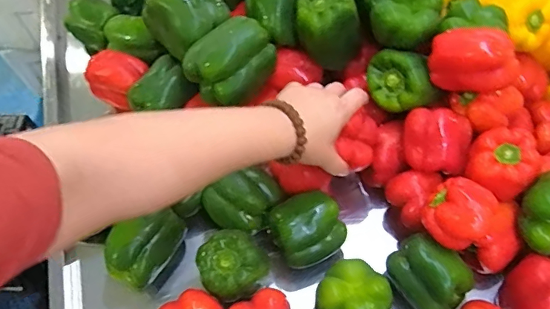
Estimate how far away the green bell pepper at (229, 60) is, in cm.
58.3
